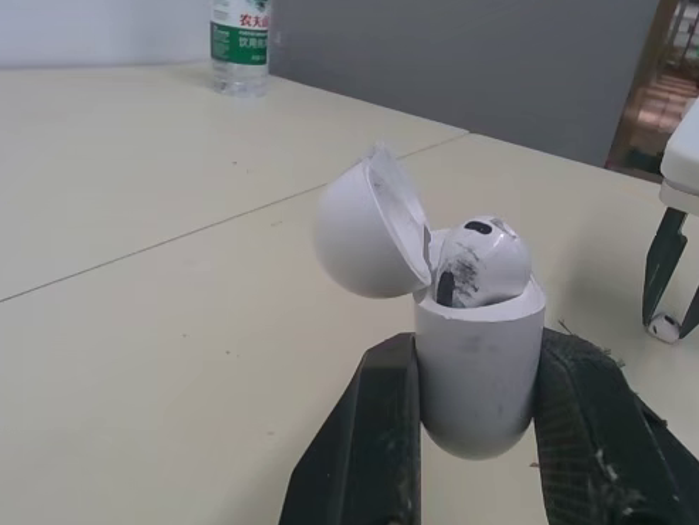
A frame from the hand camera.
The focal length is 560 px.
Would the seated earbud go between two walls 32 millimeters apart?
Yes.
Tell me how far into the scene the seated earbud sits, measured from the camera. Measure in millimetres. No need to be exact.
80
